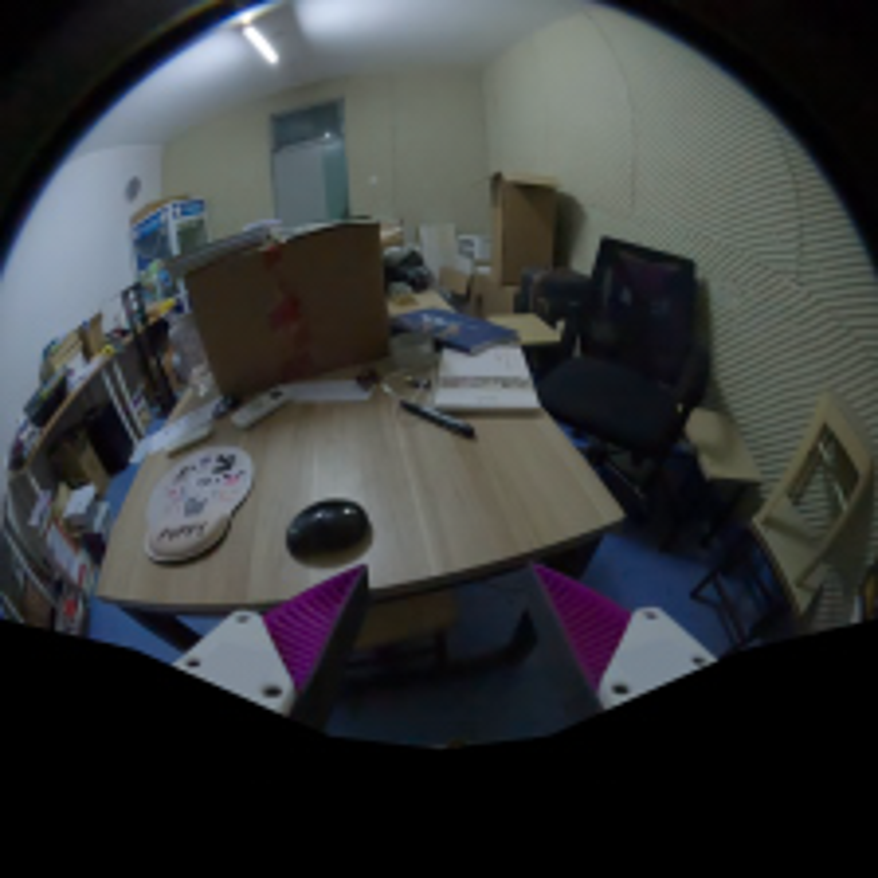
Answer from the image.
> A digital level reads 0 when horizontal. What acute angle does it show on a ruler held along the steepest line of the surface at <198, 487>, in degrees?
1
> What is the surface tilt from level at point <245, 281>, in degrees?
90
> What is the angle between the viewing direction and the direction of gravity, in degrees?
52
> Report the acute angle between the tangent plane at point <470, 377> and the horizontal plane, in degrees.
2
